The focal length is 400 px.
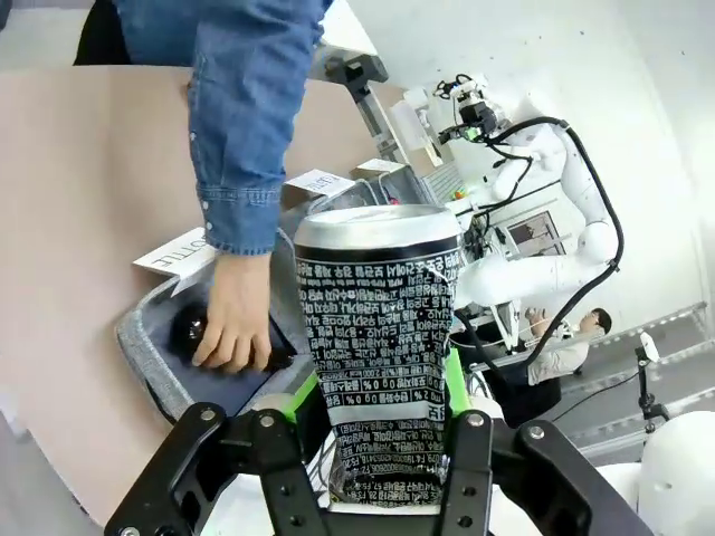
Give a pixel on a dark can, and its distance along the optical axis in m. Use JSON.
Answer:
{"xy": [380, 336], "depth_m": 0.115}

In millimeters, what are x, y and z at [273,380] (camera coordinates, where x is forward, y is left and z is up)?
(590, 140, -139)

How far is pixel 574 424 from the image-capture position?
302.2 cm

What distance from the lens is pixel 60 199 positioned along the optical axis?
41.1 centimetres

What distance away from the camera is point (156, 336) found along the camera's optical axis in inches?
18.27

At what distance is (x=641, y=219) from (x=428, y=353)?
3.932 meters

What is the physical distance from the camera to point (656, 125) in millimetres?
2674

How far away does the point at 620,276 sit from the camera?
3.349 metres

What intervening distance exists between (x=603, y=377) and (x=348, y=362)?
394.7 cm

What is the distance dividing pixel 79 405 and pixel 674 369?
397.6 cm

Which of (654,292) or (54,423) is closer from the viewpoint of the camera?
(54,423)

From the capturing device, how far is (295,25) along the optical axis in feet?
1.395

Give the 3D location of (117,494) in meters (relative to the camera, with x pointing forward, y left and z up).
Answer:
(0.339, 0.268, -0.222)

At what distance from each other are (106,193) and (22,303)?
0.208 metres

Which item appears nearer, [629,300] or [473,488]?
[473,488]

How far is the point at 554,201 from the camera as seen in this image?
313.5cm

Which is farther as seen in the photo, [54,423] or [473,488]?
[54,423]

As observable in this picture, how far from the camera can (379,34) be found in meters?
3.213
